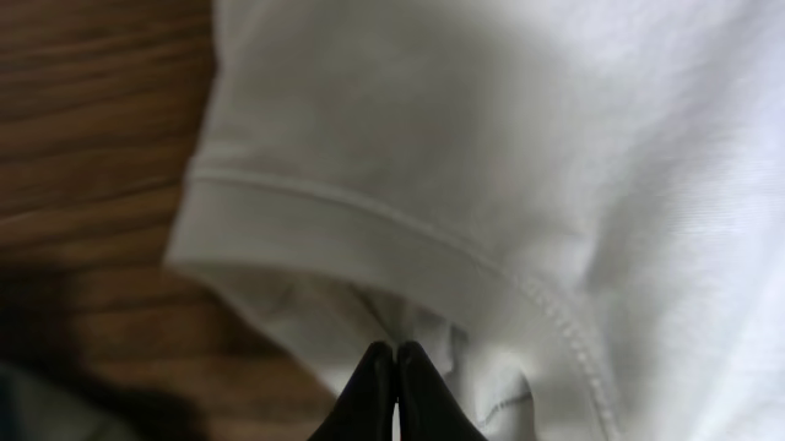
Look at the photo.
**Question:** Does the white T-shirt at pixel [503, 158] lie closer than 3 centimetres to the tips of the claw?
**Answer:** No

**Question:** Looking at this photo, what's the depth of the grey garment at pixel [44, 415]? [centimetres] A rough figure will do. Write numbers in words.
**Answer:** Nine centimetres

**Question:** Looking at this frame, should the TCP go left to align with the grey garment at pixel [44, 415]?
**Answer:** Yes

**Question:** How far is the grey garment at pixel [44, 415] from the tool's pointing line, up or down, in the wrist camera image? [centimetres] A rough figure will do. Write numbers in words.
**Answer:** One centimetre down

